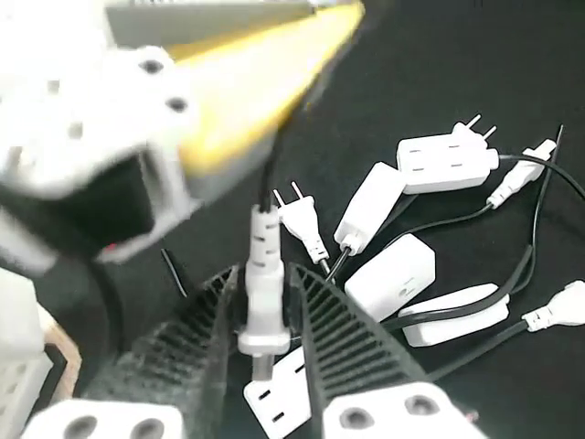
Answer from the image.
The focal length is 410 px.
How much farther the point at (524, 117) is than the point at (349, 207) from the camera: 1.8 inches.
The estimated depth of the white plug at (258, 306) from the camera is 4.8 inches.
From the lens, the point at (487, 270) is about 9.7 inches away.
